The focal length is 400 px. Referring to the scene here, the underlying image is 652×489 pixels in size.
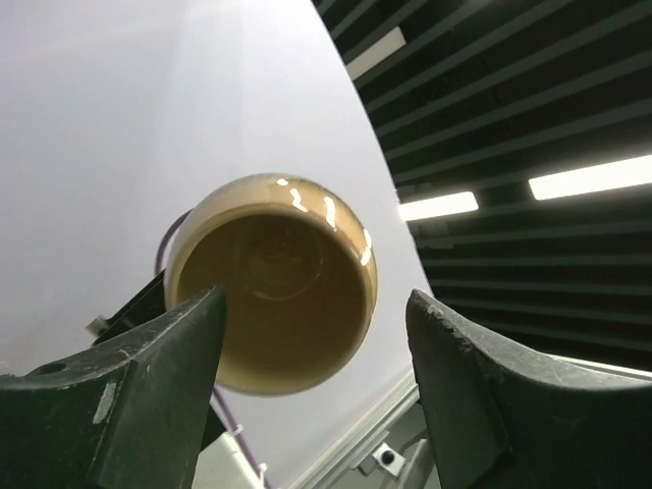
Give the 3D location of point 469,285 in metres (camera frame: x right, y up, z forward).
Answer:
(1.034, -0.265, 2.741)

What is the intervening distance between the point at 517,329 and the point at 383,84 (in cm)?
179.4

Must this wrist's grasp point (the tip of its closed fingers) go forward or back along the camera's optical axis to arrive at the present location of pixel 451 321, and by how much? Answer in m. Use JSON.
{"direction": "back", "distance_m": 0.042}

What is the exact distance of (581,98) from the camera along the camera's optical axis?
1710mm

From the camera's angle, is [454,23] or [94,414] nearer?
[94,414]

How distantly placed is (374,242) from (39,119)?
56.7 cm

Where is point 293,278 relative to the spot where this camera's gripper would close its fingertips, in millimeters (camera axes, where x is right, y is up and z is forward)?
(-11, 2, 67)

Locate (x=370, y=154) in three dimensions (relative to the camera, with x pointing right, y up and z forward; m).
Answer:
(0.099, 0.178, 0.768)

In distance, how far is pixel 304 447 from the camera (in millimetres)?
703

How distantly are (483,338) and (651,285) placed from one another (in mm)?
2400

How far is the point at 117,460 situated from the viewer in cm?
7.2

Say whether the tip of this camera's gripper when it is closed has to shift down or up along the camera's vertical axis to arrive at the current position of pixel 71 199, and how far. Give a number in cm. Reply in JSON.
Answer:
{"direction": "up", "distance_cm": 8.5}

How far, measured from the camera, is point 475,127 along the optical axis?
211.9cm

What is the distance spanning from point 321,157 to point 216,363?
608mm

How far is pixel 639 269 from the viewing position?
192.3cm

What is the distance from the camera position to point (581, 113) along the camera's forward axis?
68.41 inches

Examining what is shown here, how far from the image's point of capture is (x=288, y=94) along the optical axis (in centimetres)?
67.9

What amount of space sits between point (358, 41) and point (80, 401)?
2.63 m

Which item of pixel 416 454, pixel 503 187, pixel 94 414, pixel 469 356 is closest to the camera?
pixel 94 414

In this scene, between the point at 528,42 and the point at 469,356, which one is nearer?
the point at 469,356

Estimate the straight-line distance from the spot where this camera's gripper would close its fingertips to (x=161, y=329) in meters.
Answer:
0.06

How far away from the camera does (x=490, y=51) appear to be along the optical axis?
188.2 cm

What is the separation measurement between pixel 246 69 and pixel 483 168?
6.236 ft

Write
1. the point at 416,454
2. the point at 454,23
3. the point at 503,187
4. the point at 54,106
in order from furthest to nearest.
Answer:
the point at 503,187 → the point at 454,23 → the point at 416,454 → the point at 54,106

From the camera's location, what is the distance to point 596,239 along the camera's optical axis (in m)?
2.01

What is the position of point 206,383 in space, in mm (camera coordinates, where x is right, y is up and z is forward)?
(-35, -43, 126)
